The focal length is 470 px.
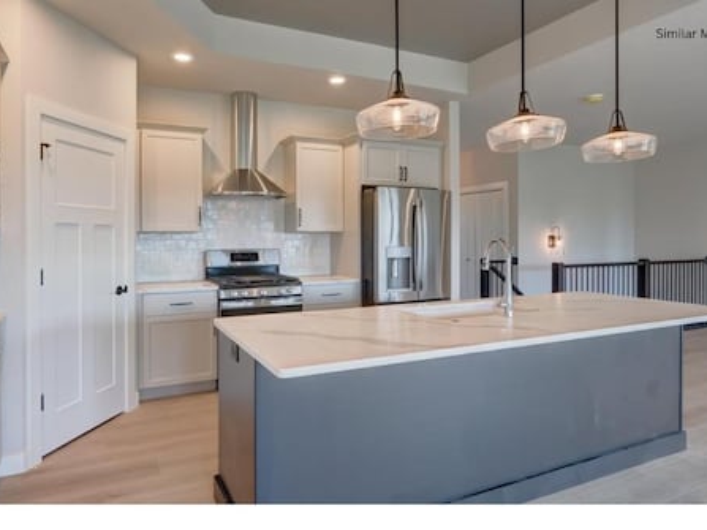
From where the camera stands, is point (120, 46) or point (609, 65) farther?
point (609, 65)

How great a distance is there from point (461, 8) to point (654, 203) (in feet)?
19.2

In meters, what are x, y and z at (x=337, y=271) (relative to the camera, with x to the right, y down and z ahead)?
(-0.17, 0.06, 4.83)

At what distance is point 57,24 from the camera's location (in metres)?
2.68

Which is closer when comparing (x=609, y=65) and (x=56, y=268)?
(x=56, y=268)

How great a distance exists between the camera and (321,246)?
16.1ft

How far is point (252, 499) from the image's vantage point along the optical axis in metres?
1.76

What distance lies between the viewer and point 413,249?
453 cm

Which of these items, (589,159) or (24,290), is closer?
(24,290)

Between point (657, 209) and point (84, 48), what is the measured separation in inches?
316

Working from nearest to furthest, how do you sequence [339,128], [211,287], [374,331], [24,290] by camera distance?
1. [374,331]
2. [24,290]
3. [211,287]
4. [339,128]

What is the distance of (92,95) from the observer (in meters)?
2.98

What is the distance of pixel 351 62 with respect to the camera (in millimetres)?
3987

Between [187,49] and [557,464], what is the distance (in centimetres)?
352

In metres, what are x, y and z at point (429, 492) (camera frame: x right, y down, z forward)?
(0.32, 0.97, 2.03)

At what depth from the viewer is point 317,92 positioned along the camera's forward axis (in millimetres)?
4405

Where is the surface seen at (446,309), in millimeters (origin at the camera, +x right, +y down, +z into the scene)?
(532, 256, 2770)

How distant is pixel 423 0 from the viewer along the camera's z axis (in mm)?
3346

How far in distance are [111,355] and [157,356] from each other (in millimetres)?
486

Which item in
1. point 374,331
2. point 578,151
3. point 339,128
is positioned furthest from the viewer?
point 578,151

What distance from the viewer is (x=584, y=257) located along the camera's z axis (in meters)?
7.57

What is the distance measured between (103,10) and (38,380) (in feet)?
7.23

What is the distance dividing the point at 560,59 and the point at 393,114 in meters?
2.16
